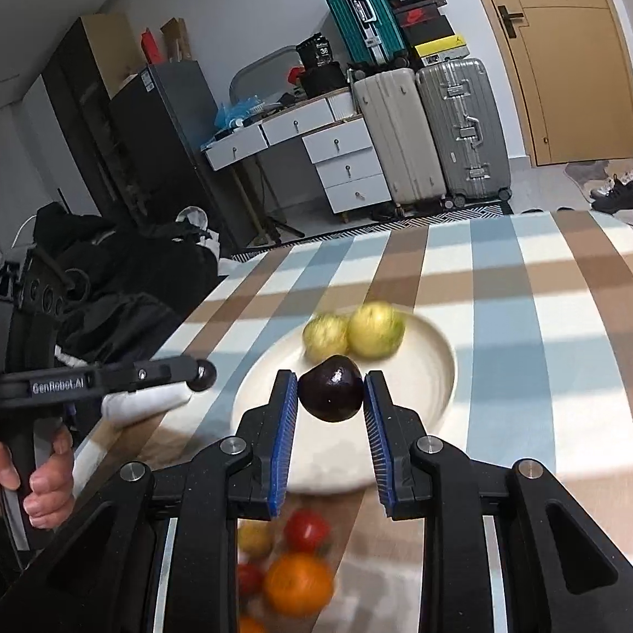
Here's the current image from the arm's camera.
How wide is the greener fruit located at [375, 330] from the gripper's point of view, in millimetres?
50
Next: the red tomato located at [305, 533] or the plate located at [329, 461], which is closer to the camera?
red tomato
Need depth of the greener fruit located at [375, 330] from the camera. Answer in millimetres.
282
